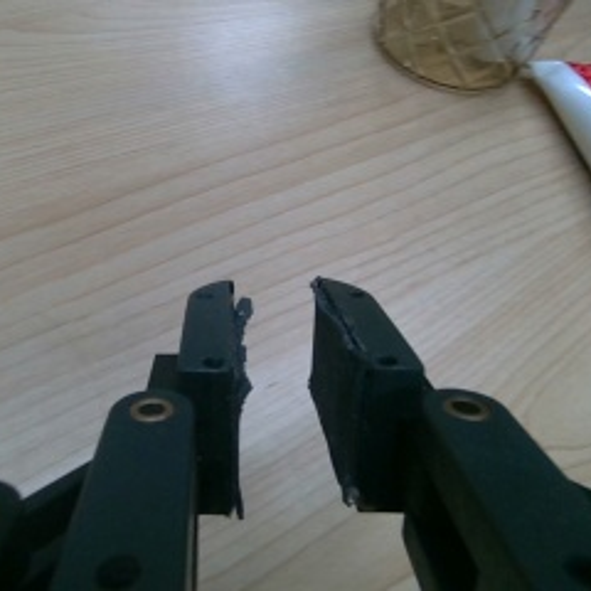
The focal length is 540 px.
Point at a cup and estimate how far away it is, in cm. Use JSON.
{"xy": [459, 43], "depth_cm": 21.9}
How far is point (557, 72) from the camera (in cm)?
22.5
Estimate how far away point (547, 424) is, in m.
0.158
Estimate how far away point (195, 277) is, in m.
0.172
